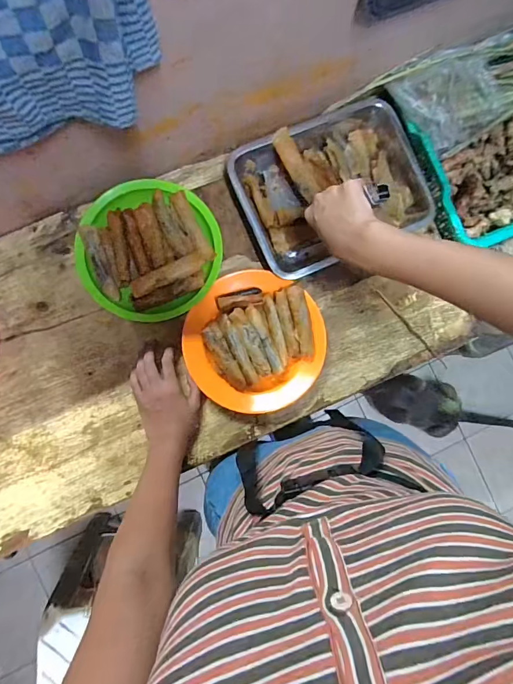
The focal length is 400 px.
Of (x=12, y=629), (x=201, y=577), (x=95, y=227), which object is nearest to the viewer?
(x=201, y=577)

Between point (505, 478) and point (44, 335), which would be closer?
point (44, 335)

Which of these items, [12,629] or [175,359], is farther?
[12,629]

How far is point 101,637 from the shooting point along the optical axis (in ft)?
0.978

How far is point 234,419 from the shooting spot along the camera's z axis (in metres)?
0.610

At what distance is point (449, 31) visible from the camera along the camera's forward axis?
0.586 m

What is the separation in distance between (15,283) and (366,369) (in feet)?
1.845

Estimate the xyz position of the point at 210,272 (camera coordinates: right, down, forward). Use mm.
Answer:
(-68, -104, 590)

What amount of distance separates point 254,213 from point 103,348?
0.311 meters

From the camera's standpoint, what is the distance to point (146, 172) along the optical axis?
612mm

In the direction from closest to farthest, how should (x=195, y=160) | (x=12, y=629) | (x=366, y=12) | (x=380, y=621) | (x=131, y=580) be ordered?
1. (x=380, y=621)
2. (x=131, y=580)
3. (x=366, y=12)
4. (x=195, y=160)
5. (x=12, y=629)

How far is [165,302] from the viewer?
582 millimetres

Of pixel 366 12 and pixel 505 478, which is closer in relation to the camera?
pixel 366 12

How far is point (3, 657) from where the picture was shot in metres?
1.222

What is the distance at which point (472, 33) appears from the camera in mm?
590

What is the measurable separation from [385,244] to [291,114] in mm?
336

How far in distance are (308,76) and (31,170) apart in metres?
0.397

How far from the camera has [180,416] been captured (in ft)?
1.839

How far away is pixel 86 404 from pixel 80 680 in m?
0.382

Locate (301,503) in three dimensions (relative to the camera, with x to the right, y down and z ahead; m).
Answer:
(0.038, 0.137, 0.337)

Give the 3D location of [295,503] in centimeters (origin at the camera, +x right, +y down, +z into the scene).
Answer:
(3.3, 13.8, 33.7)

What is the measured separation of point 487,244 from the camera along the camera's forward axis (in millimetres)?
637

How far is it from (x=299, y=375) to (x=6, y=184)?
47.1 cm
